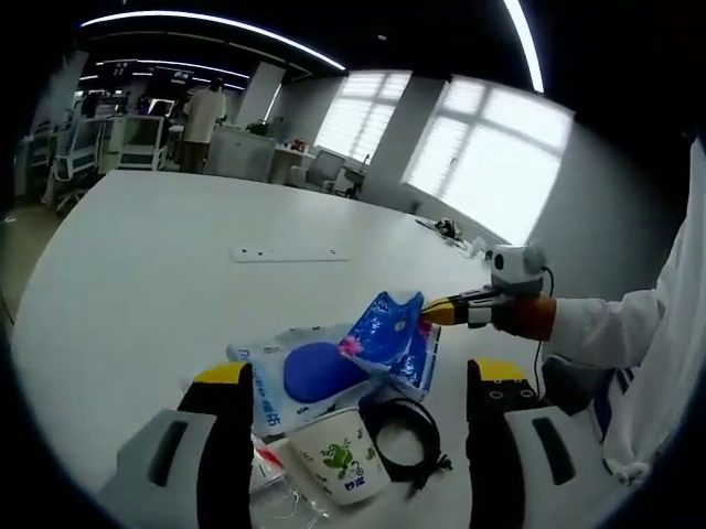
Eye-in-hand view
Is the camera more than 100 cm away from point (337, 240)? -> no
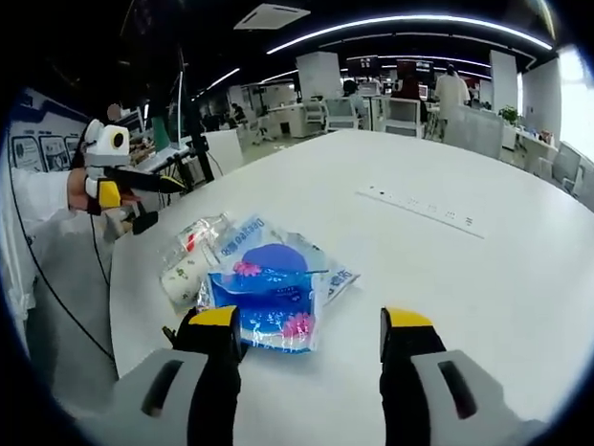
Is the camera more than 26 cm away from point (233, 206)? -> yes
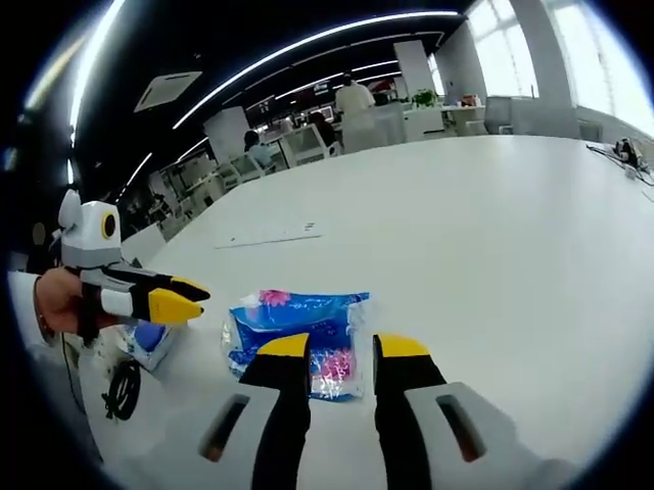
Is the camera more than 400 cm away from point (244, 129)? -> yes
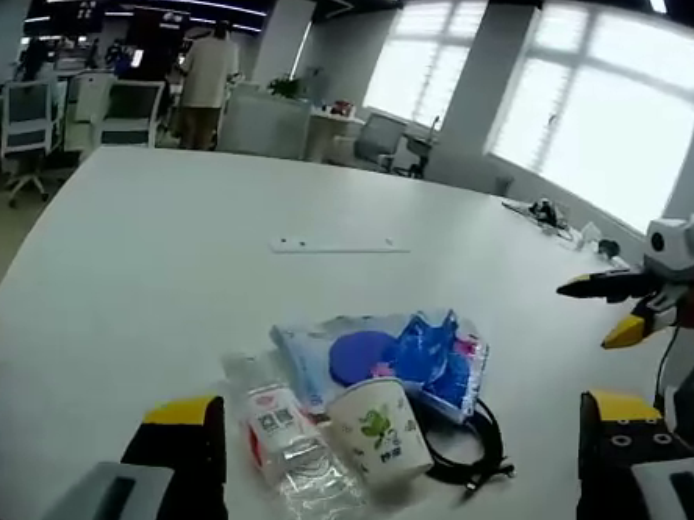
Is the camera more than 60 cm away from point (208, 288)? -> no
